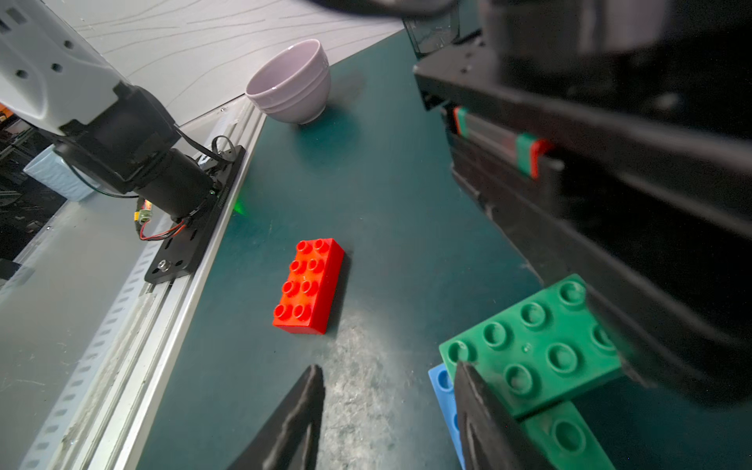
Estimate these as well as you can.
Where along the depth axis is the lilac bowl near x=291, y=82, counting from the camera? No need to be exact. The lilac bowl near x=291, y=82 appears at a camera distance of 32 centimeters.
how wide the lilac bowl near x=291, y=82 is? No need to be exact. The span of the lilac bowl near x=291, y=82 from edge to edge is 11 centimeters.
